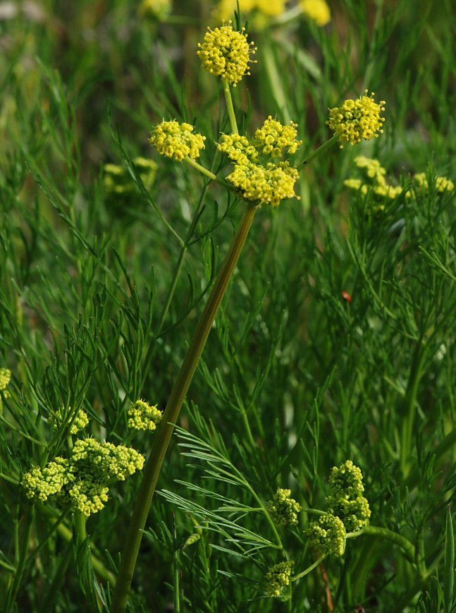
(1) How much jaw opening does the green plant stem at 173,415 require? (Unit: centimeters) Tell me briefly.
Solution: Close to 0.3 cm.
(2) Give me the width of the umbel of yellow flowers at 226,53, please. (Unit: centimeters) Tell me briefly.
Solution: It measures about 1.4 cm.
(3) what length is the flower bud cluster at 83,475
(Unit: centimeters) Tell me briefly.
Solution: Probably 2.8 cm.
